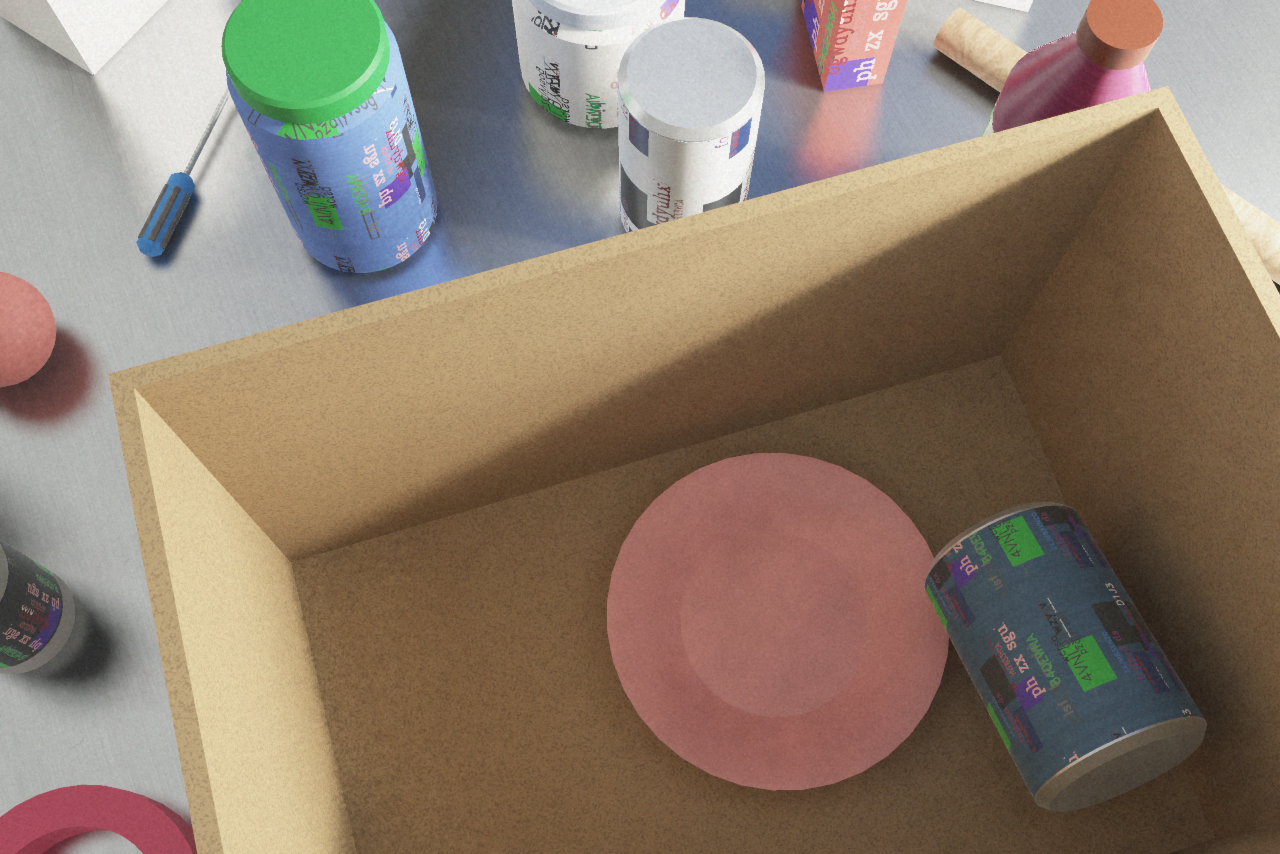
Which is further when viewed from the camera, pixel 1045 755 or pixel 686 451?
pixel 686 451

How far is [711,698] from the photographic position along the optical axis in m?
0.612

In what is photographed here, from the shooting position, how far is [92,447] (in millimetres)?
662

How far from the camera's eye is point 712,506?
0.637 m

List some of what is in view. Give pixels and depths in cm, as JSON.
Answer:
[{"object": "plate", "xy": [776, 621], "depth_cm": 62.7}, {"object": "screwdriver", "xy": [173, 198], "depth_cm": 69.6}]

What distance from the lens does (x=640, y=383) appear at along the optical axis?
0.567 meters

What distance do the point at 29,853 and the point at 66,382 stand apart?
0.228 metres

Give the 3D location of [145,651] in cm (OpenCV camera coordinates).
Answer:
(-23.1, 10.5, 62.6)

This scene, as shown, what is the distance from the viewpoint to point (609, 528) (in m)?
0.646

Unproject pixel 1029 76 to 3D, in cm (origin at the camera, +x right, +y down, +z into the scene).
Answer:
(16.5, -14.9, 56.9)

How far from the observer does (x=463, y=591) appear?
0.635 m

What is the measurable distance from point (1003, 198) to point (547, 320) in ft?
0.588

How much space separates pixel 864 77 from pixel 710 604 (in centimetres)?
30.6

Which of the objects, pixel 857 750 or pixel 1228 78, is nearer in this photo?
pixel 857 750

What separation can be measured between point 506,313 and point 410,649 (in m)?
0.220

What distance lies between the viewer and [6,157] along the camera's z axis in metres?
0.721

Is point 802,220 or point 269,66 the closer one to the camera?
point 802,220

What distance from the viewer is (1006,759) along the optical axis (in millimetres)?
609
